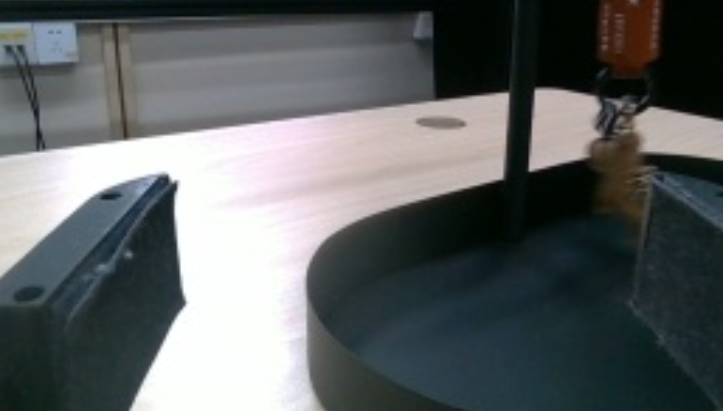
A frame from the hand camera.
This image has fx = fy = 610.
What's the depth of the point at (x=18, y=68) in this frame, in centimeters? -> 124.7 cm
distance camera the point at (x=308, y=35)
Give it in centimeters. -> 156.4 cm
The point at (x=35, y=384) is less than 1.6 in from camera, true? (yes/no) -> no
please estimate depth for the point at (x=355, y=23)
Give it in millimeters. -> 1623 mm
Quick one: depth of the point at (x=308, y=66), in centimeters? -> 159.2 cm
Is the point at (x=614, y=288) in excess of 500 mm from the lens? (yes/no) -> no
